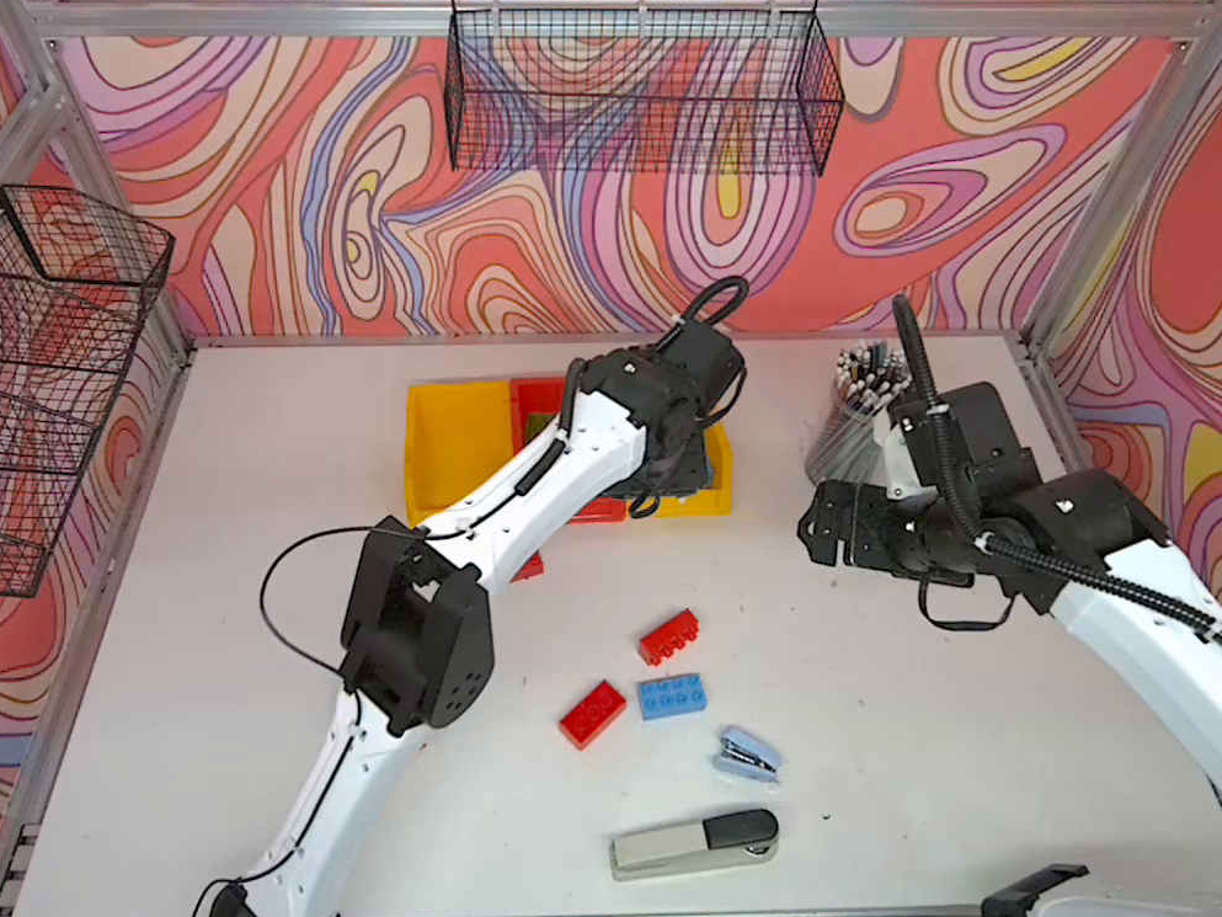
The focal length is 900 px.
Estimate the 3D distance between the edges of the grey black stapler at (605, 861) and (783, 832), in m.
0.157
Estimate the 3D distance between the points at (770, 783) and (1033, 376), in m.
0.727
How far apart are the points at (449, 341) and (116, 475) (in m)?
0.462
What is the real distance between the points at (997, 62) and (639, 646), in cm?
75.2
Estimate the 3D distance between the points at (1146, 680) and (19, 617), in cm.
97.1
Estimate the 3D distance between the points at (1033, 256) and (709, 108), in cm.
49.8
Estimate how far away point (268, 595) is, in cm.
58.4
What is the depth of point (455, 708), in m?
0.619
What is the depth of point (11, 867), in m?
0.829
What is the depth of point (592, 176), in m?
1.114
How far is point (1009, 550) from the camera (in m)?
0.532
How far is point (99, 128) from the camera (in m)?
1.030
